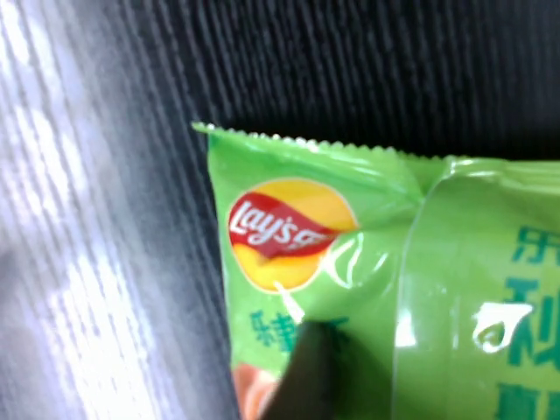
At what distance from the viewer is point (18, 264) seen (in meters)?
0.150

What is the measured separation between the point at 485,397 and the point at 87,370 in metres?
0.115

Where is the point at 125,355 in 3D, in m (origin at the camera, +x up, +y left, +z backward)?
(-0.041, 0.043, -0.156)

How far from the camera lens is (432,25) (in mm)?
119

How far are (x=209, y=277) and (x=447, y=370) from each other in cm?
7.1

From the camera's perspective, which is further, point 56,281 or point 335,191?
point 56,281

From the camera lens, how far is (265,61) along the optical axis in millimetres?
126

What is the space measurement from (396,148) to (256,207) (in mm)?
38

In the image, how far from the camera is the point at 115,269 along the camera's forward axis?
0.484ft

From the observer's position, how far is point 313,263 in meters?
0.111

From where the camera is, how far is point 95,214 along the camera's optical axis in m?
0.143

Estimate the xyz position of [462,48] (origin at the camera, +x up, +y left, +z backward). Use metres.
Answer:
(0.038, -0.043, -0.120)

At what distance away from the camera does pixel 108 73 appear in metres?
0.131

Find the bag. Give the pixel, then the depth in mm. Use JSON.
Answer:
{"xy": [350, 289], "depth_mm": 105}

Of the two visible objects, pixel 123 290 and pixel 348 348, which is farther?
pixel 123 290

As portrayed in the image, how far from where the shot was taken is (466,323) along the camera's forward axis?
0.308ft

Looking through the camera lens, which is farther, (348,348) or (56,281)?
(56,281)

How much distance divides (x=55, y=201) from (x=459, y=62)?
0.108 meters
